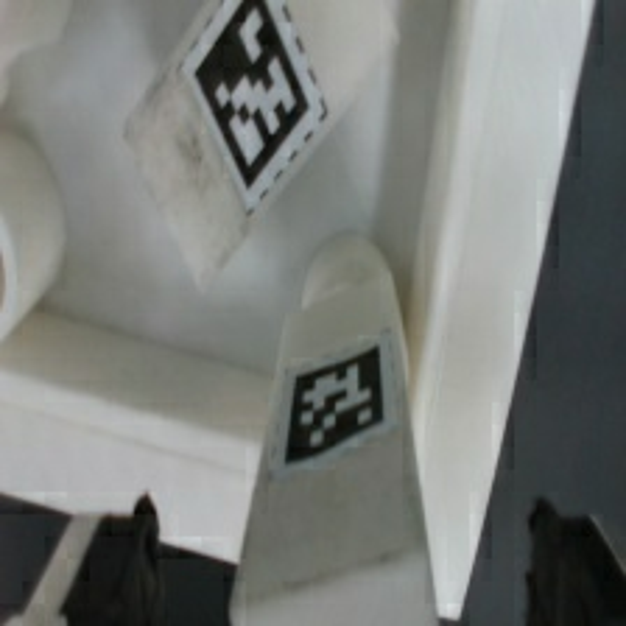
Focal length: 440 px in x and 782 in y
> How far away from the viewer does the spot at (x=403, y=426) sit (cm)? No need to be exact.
Approximately 9cm.
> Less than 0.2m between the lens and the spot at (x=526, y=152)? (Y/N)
Y.
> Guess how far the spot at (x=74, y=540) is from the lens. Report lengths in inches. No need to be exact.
Approximately 3in.
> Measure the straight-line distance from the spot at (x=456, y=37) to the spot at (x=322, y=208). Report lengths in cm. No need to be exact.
Approximately 5cm.
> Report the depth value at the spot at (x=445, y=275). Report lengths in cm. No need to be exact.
Approximately 12cm.
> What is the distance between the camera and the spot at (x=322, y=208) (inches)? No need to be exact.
Approximately 6in.
